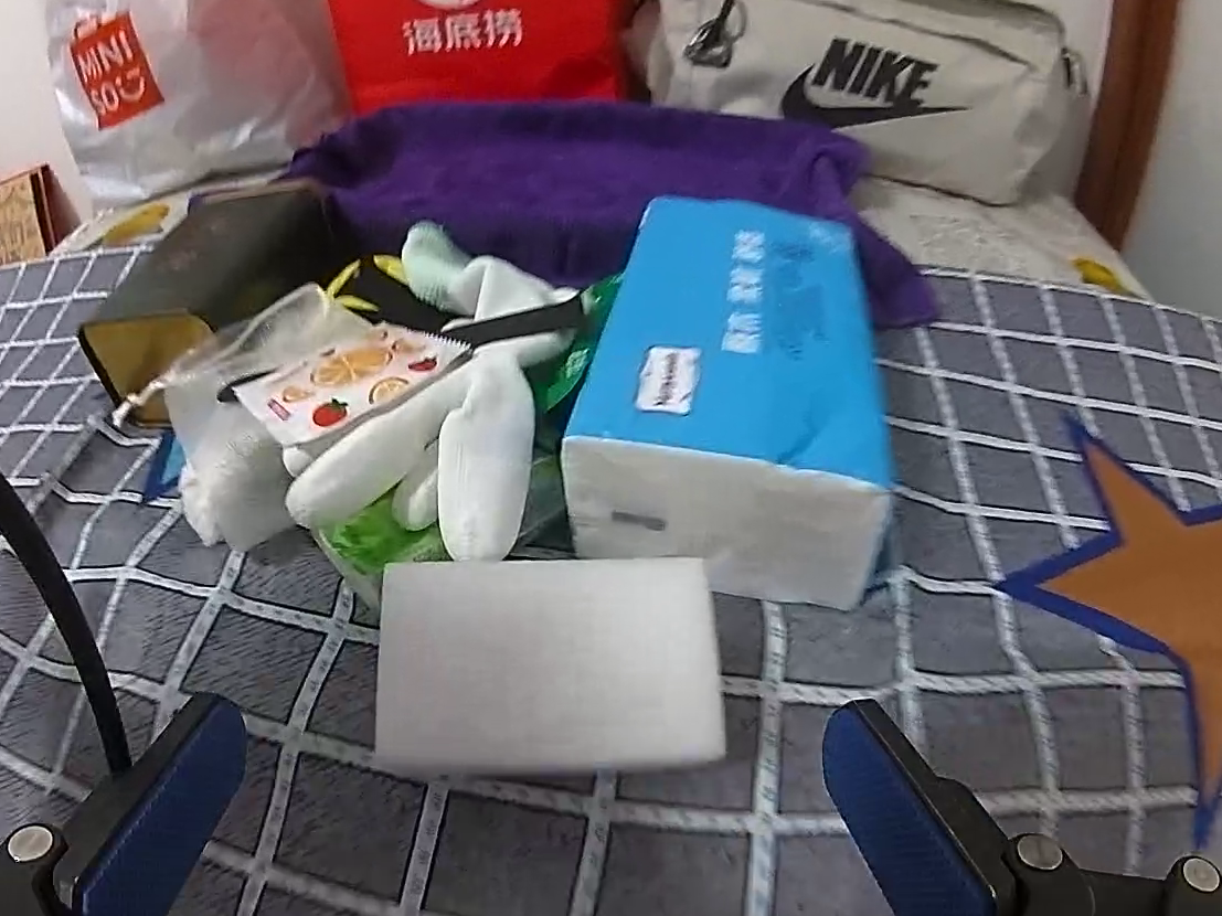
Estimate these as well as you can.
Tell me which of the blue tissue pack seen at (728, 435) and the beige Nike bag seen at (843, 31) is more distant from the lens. The beige Nike bag
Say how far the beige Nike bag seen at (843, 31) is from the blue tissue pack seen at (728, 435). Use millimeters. ~402 millimeters
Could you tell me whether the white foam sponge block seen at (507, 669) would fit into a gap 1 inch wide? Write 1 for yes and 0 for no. 0
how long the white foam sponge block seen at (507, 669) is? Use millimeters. ~81 millimeters
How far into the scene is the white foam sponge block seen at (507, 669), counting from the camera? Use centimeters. ~15.5 centimeters
